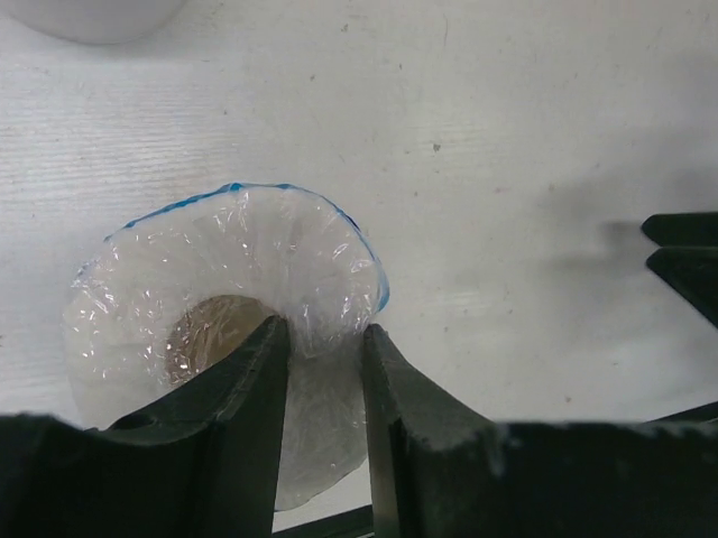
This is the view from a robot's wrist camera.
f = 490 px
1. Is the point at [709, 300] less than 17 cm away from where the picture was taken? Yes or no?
no
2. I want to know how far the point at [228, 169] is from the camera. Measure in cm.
25.4 cm
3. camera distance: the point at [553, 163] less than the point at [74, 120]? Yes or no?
no
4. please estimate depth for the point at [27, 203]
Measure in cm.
22.1 cm
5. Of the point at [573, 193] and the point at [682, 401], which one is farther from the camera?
the point at [682, 401]
